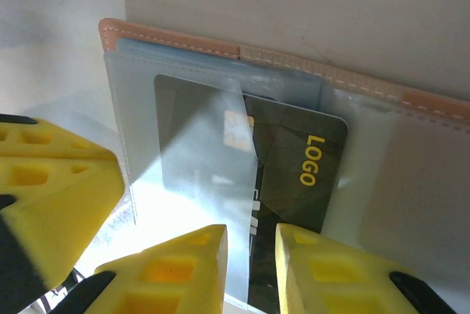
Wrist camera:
I need to point straight at the dark card at (300, 169). How much left/right, how much up/down? Reply in plain English. Answer: 1.3 cm right and 2.5 cm up, roughly.
